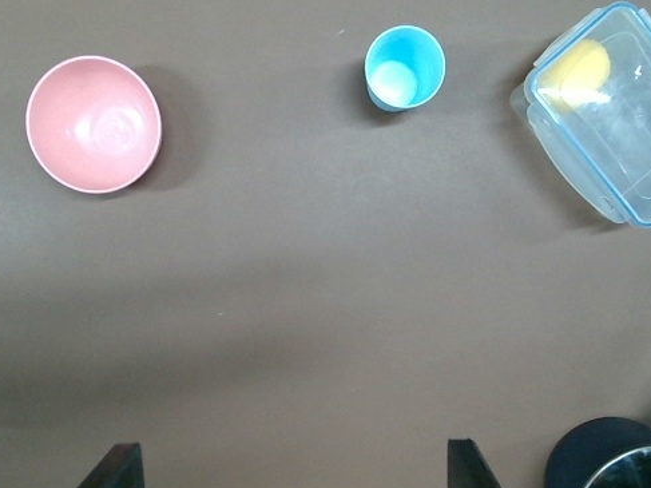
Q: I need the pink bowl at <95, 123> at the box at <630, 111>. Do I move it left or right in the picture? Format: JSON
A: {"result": "right"}
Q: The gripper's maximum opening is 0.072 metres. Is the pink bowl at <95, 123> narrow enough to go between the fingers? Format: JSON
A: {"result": false}
